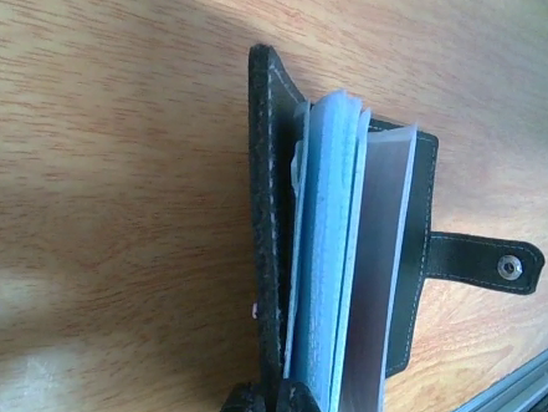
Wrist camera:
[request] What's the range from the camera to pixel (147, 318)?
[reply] The camera is 0.120 m from pixel (147, 318).
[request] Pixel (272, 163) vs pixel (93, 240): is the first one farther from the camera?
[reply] no
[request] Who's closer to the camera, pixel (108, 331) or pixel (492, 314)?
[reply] pixel (108, 331)
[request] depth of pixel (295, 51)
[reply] Estimated at 0.147 m.
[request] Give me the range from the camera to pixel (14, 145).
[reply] Estimated at 0.094 m.
